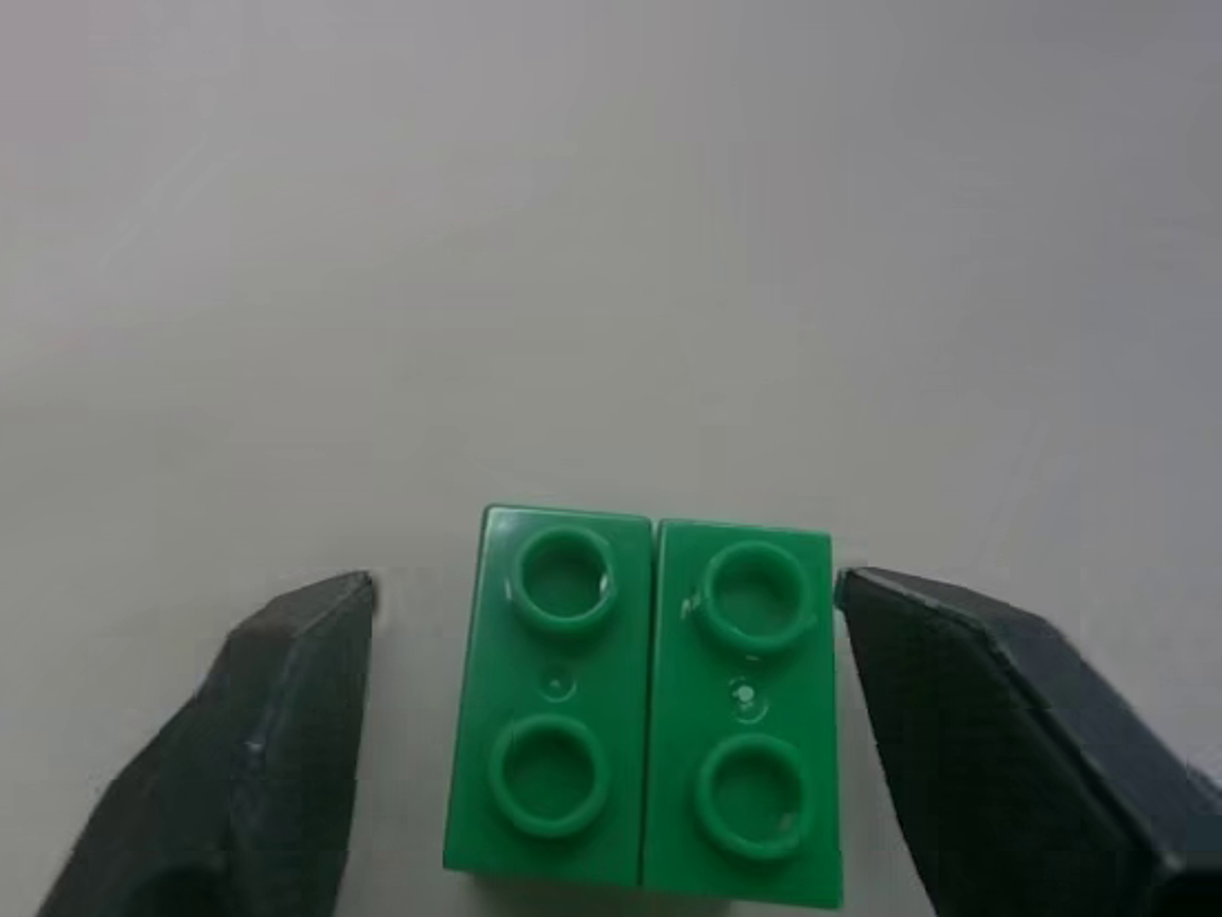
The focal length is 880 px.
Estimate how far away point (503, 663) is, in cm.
8.6
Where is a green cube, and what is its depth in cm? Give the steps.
Location: (550, 747)
Edge pixels: (540, 875), (572, 513)
Size in pixels = √((572 - 540)² + (875 - 513)²) = 363 px
True size ≈ 3.5 cm
Distance = focal length × true size / size in pixels = 880 × 3.5 / 363 = 8.5 cm
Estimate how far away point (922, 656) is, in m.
0.09
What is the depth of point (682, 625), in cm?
8.6
